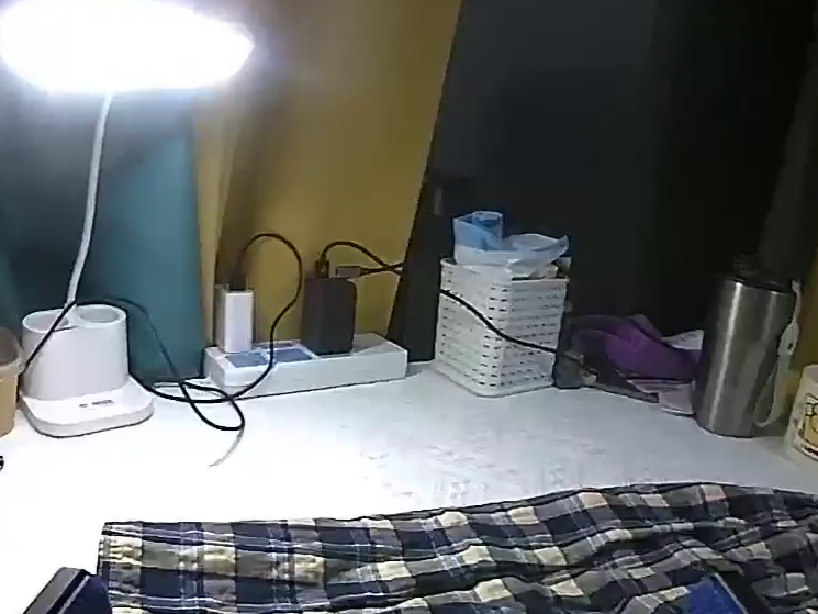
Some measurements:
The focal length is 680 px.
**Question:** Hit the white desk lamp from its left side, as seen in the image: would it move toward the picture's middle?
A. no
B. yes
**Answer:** B. yes

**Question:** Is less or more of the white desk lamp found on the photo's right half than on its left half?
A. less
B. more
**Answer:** A. less

